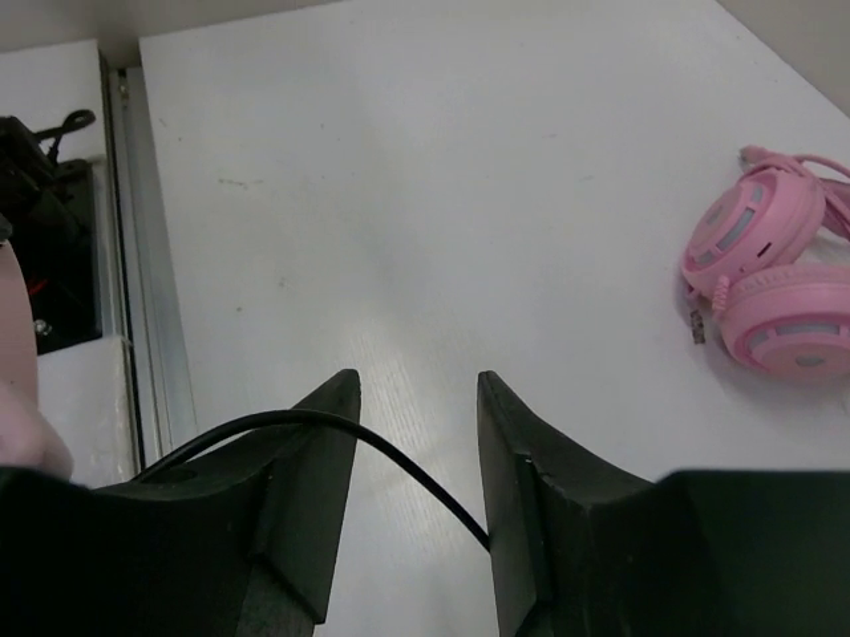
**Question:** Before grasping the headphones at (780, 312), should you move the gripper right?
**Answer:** yes

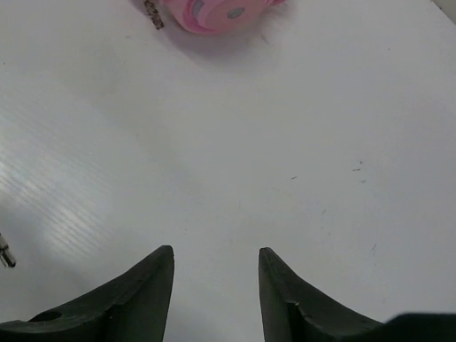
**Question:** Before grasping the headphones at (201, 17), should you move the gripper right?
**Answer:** no

